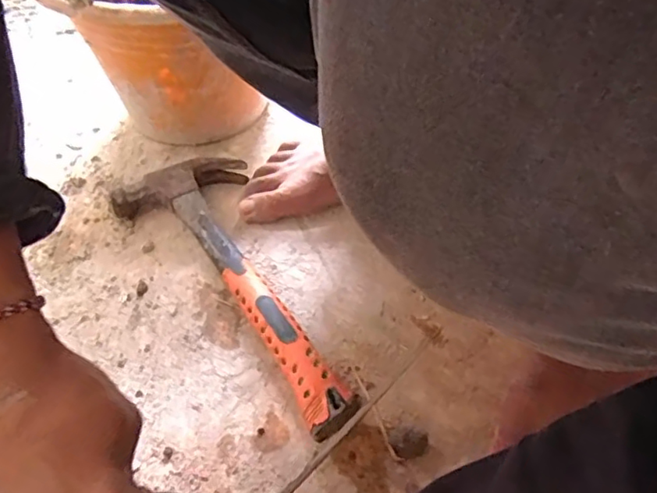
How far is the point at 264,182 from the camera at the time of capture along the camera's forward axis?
1.819 ft

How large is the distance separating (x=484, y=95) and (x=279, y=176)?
18.64 inches

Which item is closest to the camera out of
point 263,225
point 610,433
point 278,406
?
point 610,433

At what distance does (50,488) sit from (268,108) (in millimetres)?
500

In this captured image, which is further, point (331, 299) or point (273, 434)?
point (331, 299)

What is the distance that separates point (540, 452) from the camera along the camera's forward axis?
0.21 metres

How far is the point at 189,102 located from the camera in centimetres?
56.9

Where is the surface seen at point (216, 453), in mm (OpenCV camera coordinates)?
(-76, 141, 401)

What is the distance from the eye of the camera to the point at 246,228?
0.54 metres

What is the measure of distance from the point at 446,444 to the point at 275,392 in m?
0.13

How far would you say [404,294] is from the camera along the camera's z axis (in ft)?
1.57

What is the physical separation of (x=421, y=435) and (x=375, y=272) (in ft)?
0.49

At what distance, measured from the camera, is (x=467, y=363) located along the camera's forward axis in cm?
43.9

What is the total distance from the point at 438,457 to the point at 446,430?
20mm

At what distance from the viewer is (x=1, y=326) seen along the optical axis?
0.23 meters

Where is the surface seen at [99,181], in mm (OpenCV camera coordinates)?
(-231, -66, 593)

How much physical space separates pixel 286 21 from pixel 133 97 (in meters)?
0.30

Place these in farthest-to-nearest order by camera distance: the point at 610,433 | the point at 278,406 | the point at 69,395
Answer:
the point at 278,406, the point at 69,395, the point at 610,433

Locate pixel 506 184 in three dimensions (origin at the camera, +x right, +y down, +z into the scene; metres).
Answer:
(0.028, -0.010, 0.093)

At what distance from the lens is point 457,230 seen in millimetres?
105

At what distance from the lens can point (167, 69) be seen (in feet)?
1.76

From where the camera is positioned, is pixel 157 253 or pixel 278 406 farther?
pixel 157 253

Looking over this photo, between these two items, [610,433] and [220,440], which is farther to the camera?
[220,440]
